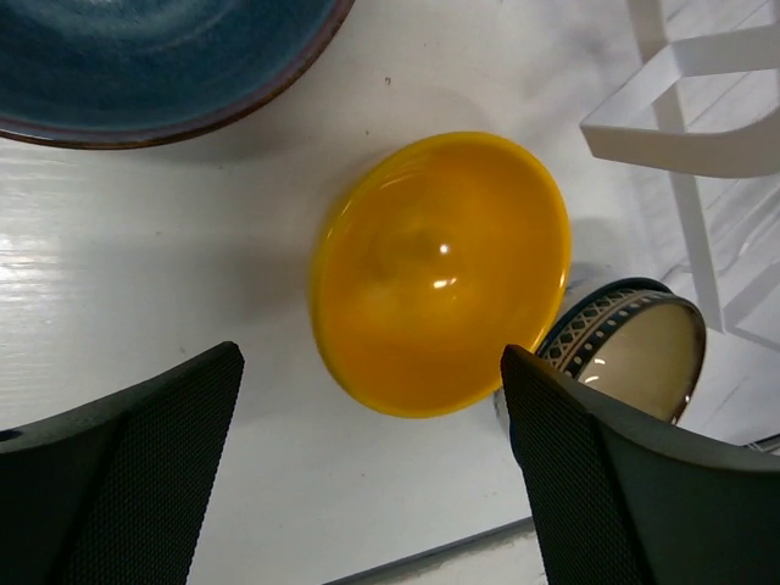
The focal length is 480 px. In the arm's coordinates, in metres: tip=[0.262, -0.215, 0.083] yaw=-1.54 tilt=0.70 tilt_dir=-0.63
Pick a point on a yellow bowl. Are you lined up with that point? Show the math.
Yellow bowl: at (440, 267)
Where the gripper would land if it went straight down: (331, 315)
Error right in the picture ≈ 0.061 m
Error up in the picture ≈ 0.004 m
Picture right, in the arm's axes = (cos(yaw), sin(yaw)) = (cos(-1.54), sin(-1.54)) = (0.031, -1.000)
Picture up, in the arm's axes = (-sin(yaw), cos(yaw)) = (1.000, 0.031)
Move = error right × picture right + error up × picture up = 0.061 × (0.031, -1.000) + 0.004 × (1.000, 0.031) = (0.006, -0.061) m
Goal = tip + move = (0.262, -0.215) + (0.006, -0.061) = (0.268, -0.276) m
Length of the move = √(0.006² + (-0.061)²) = 0.061 m
Lined up (within 0.02 m)? 0.061 ≥ 0.02, so no
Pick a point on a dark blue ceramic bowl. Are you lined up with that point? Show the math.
Dark blue ceramic bowl: at (101, 73)
Where the gripper would land if it went straight down: (331, 315)
Error right in the picture ≈ -0.063 m
Error up in the picture ≈ 0.081 m
Picture right, in the arm's axes = (cos(yaw), sin(yaw)) = (cos(-1.54), sin(-1.54)) = (0.031, -1.000)
Picture up, in the arm's axes = (-sin(yaw), cos(yaw)) = (1.000, 0.031)
Move = error right × picture right + error up × picture up = -0.063 × (0.031, -1.000) + 0.081 × (1.000, 0.031) = (0.079, 0.066) m
Goal = tip + move = (0.262, -0.215) + (0.079, 0.066) = (0.341, -0.149) m
Length of the move = √(0.079² + 0.066²) = 0.103 m
Lined up (within 0.02 m)? 0.103 ≥ 0.02, so no
